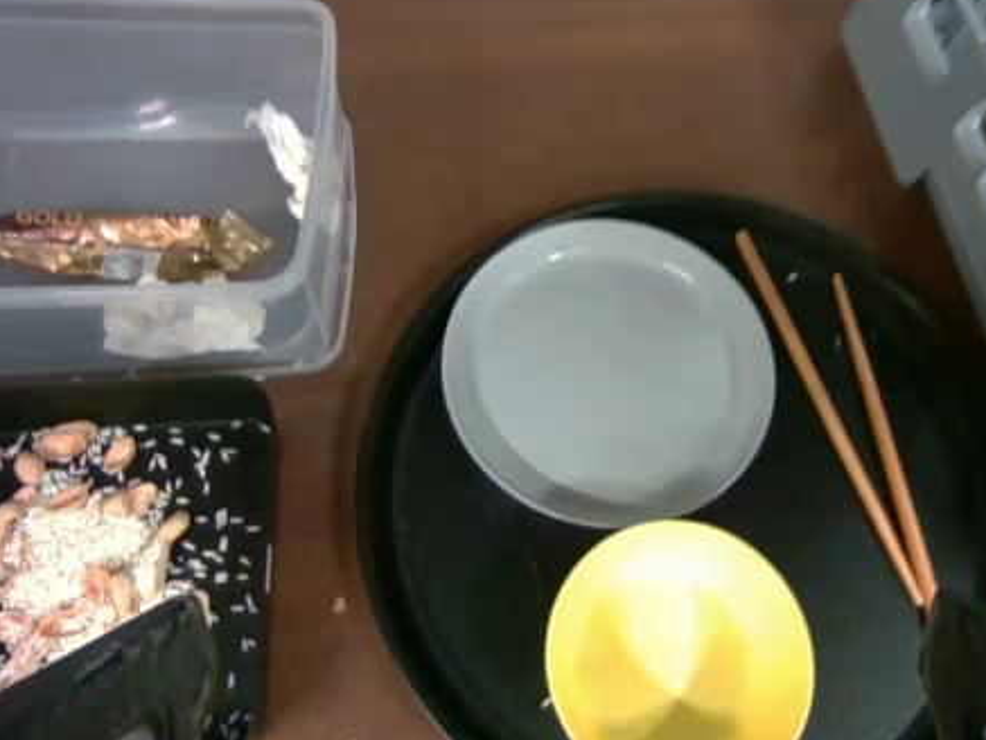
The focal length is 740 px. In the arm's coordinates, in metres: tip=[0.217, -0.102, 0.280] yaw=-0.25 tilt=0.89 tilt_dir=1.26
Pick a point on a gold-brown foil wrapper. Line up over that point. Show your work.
Gold-brown foil wrapper: at (73, 244)
Spot straight below the gripper: (524, 688)
Error right in the image ≈ -0.263 m
Error up in the image ≈ 0.227 m
Image right, in the arm's axes = (cos(yaw), sin(yaw)) = (cos(-0.25), sin(-0.25)) = (0.969, -0.247)
Image up, in the arm's axes = (-sin(yaw), cos(yaw)) = (0.247, 0.969)
Move = error right × image right + error up × image up = -0.263 × (0.969, -0.247) + 0.227 × (0.247, 0.969) = (-0.199, 0.285) m
New position = tip + move = (0.217, -0.102) + (-0.199, 0.285) = (0.018, 0.183) m
Distance to move = √((-0.199)² + 0.285²) = 0.348 m
Lined up before moving (within 0.02 m)? 0.348 ≥ 0.02, so no
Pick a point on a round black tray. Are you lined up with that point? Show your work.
Round black tray: at (470, 560)
Spot straight below the gripper: (524, 688)
Error right in the image ≈ -0.030 m
Error up in the image ≈ 0.061 m
Image right, in the arm's axes = (cos(yaw), sin(yaw)) = (cos(-0.25), sin(-0.25)) = (0.969, -0.247)
Image up, in the arm's axes = (-sin(yaw), cos(yaw)) = (0.247, 0.969)
Move = error right × image right + error up × image up = -0.030 × (0.969, -0.247) + 0.061 × (0.247, 0.969) = (-0.014, 0.067) m
New position = tip + move = (0.217, -0.102) + (-0.014, 0.067) = (0.203, -0.035) m
Distance to move = √((-0.014)² + 0.067²) = 0.068 m
Lined up (within 0.02 m)? 0.068 ≥ 0.02, so no
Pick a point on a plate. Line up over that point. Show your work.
Plate: at (605, 341)
Spot straight below the gripper: (524, 688)
Error right in the image ≈ 0.042 m
Error up in the image ≈ 0.190 m
Image right, in the arm's axes = (cos(yaw), sin(yaw)) = (cos(-0.25), sin(-0.25)) = (0.969, -0.247)
Image up, in the arm's axes = (-sin(yaw), cos(yaw)) = (0.247, 0.969)
Move = error right × image right + error up × image up = 0.042 × (0.969, -0.247) + 0.190 × (0.247, 0.969) = (0.088, 0.174) m
New position = tip + move = (0.217, -0.102) + (0.088, 0.174) = (0.305, 0.072) m
Distance to move = √(0.088² + 0.174²) = 0.195 m
Lined up before moving (within 0.02 m)? 0.195 ≥ 0.02, so no
